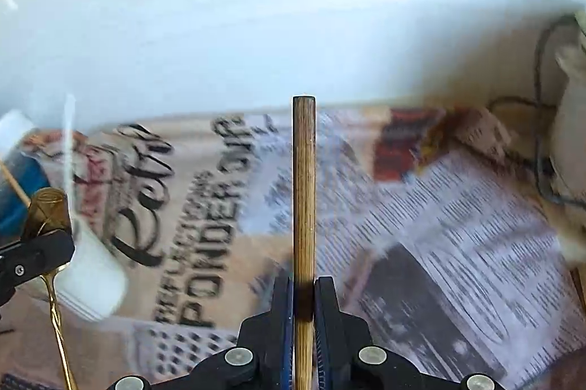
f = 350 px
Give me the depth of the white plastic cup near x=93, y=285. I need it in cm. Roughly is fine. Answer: 30 centimeters
